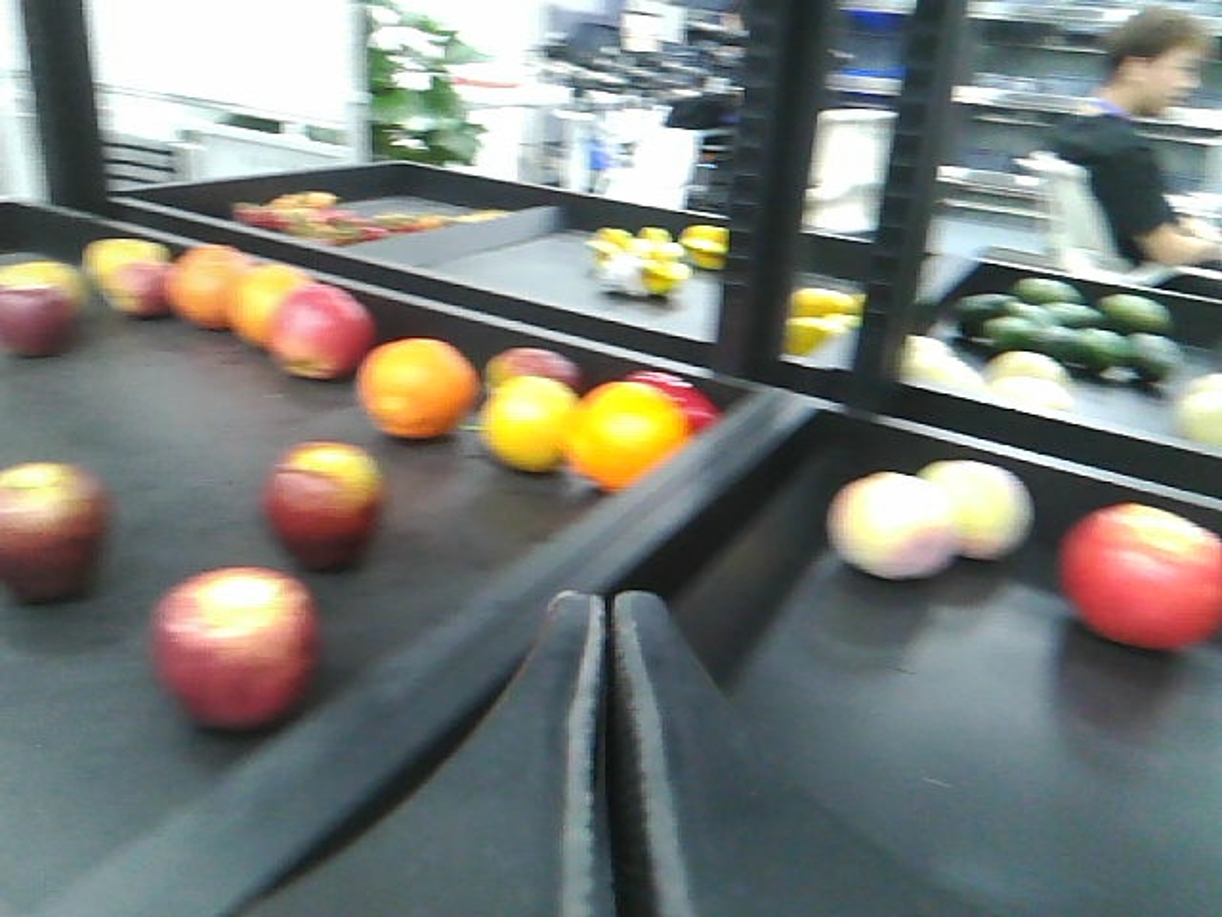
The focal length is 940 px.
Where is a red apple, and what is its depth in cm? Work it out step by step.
Pixel: (235, 629)
Edges: (234, 568), (234, 728)
Apparent size = 728 - 568 = 160 px
Real size ~ 8.1 cm
Distance = focal length * real size / apparent size = 940 * 8.1 / 160 = 47.6 cm
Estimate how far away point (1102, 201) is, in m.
2.46
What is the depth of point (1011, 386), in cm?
94.7
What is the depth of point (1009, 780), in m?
0.52
